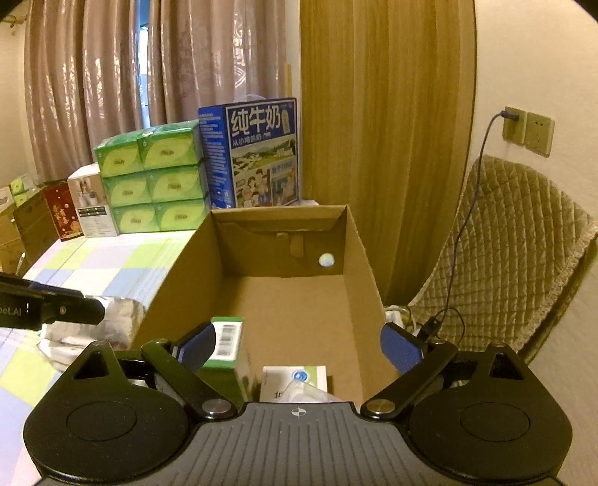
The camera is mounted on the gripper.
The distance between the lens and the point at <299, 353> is 33 centimeters.
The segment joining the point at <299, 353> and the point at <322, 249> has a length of 16 centimeters.
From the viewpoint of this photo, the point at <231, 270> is 45 centimeters away.
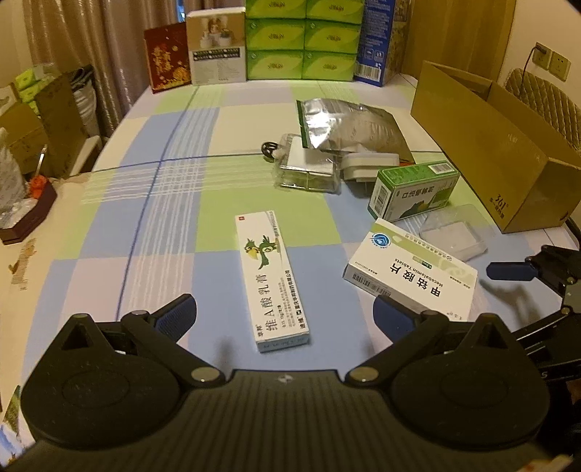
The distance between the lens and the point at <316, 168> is 30 centimeters.
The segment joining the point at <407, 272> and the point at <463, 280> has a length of 6 centimeters.
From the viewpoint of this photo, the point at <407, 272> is 23 centimeters away.
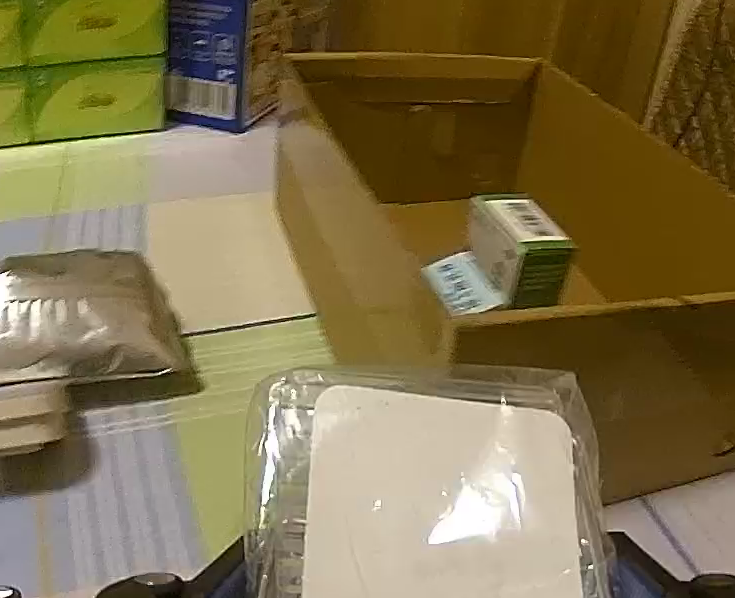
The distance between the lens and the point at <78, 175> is 59 centimeters.
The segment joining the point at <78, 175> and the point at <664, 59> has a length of 81 centimeters.
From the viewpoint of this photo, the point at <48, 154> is 62 centimeters away.
